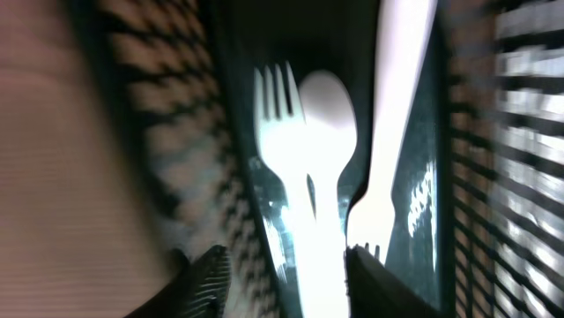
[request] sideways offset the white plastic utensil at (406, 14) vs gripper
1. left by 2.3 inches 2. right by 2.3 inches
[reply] 2
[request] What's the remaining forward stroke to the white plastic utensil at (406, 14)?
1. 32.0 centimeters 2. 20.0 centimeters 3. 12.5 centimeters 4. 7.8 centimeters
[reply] 4
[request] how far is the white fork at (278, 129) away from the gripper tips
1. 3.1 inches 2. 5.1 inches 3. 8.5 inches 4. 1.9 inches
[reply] 1
